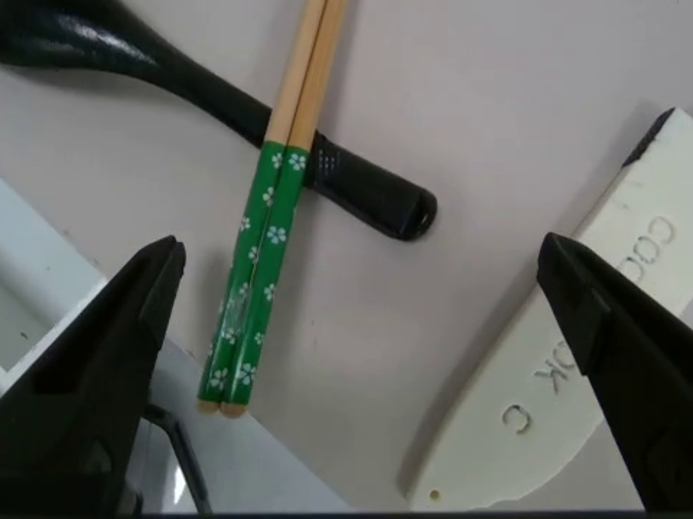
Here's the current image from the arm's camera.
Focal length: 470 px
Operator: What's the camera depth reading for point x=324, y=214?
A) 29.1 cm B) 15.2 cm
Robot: B
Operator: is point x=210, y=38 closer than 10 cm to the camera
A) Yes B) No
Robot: B
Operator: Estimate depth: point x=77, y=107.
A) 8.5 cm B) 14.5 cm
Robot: B
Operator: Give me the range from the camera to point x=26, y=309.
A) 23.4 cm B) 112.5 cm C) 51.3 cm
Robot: C
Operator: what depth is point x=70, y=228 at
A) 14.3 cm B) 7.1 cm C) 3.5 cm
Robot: A
